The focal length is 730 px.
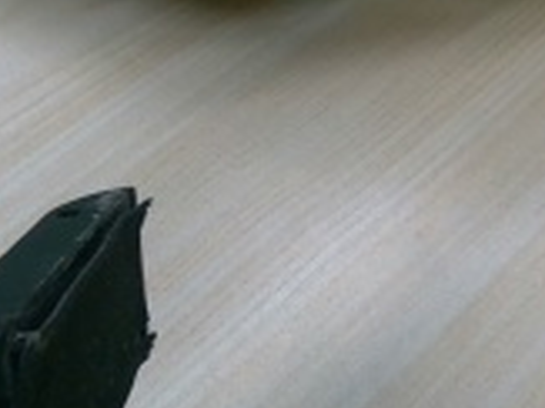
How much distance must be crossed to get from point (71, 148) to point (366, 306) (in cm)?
8.5

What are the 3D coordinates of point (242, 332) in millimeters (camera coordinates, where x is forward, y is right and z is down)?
(163, -6, 28)

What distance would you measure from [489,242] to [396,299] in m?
0.027

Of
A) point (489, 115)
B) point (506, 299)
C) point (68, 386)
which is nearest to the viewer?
point (68, 386)

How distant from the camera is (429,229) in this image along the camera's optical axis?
6.72 inches

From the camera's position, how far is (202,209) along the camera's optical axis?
0.178 metres

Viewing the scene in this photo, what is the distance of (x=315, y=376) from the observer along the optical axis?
157 mm

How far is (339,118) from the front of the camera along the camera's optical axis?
0.616 ft

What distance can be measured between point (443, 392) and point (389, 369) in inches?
0.48

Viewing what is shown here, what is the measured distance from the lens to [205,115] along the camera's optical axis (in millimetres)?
191

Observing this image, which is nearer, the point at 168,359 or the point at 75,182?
the point at 168,359

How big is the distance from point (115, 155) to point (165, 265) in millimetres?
34

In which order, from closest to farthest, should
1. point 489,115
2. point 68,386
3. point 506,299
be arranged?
point 68,386 < point 506,299 < point 489,115

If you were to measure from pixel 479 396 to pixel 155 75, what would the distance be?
0.382 feet

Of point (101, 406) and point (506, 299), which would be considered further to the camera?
point (506, 299)

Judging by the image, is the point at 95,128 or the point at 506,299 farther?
the point at 95,128

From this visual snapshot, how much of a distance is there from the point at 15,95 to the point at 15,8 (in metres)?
0.031

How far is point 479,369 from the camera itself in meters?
0.154

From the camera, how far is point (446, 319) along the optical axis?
0.526ft

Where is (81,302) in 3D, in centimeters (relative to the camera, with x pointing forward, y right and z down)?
(8.0, -2.0, 1.0)

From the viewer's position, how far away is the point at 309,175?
18.0 centimetres

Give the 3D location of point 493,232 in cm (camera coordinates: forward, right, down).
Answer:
(16.9, 5.3, 0.7)

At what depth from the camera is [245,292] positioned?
167 mm
